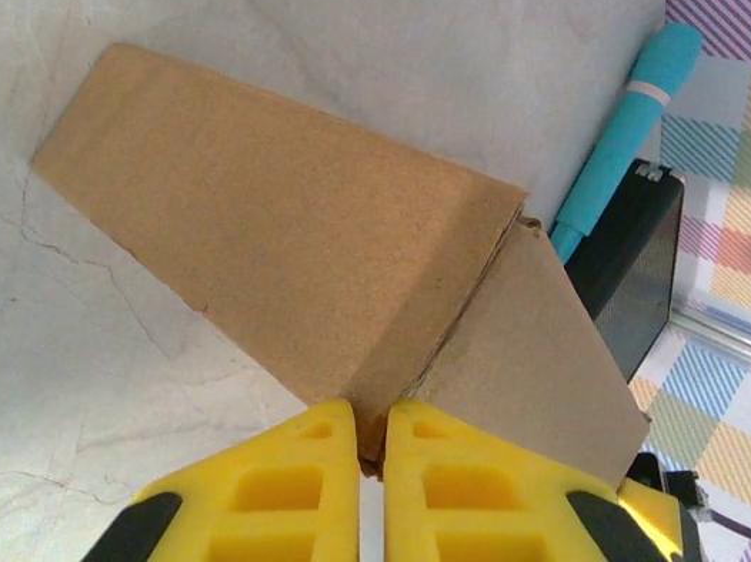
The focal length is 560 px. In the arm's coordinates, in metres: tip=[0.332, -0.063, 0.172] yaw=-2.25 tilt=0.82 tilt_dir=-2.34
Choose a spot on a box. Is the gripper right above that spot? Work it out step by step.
Box: pixel (289, 248)
Spot straight below the gripper: (268, 355)
Offset right in the image ≈ 0.012 m
Offset up in the image ≈ 0.016 m
Image right, in the arm's axes = (cos(yaw), sin(yaw)) = (cos(-2.25), sin(-2.25)) = (-0.628, -0.778)
Image up, in the arm's axes = (-sin(yaw), cos(yaw)) = (0.778, -0.628)
Move = offset right * image right + offset up * image up = 0.012 * (-0.628, -0.778) + 0.016 * (0.778, -0.628) = (0.005, -0.019) m
Goal = tip + move = (0.332, -0.063) + (0.005, -0.019) = (0.337, -0.082) m
Distance to move = sqrt(0.005^2 + (-0.019)^2) = 0.01965 m
Lined up (within 0.02 m)? 0.01965 < 0.02, so yes
